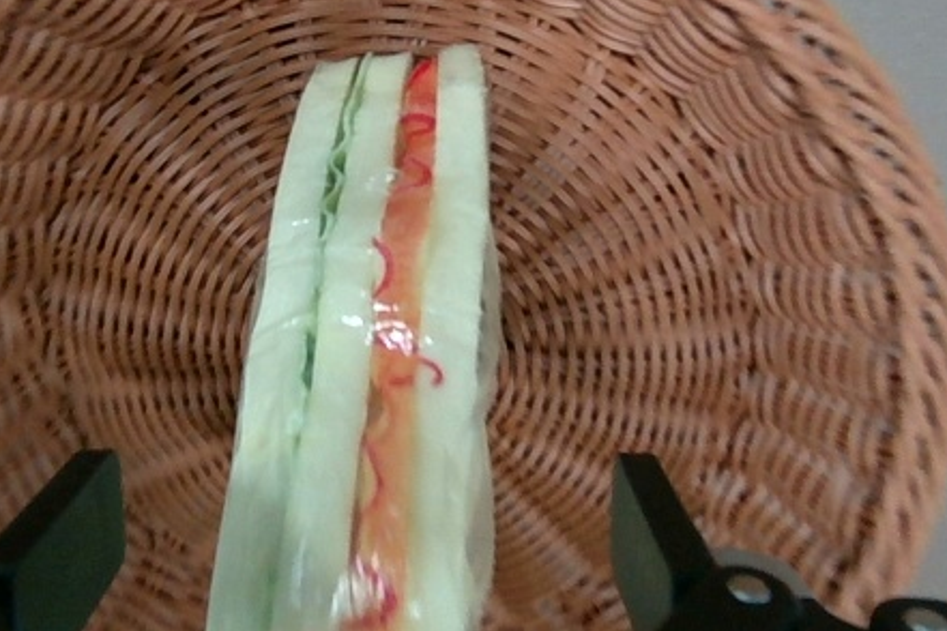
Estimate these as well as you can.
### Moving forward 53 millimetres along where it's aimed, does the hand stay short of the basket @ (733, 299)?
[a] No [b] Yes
b

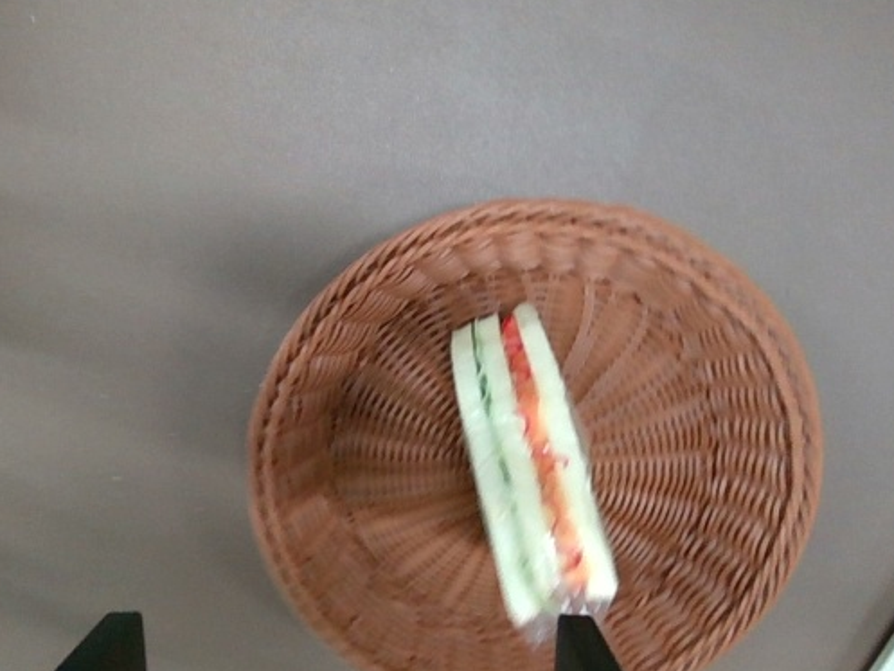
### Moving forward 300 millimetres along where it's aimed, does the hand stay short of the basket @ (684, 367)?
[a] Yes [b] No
b

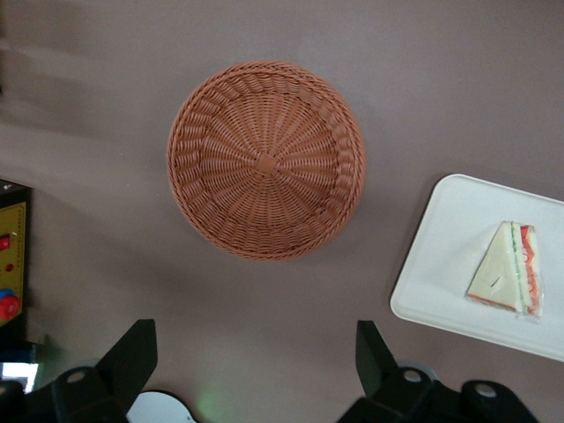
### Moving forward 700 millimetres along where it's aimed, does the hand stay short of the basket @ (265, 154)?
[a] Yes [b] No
b

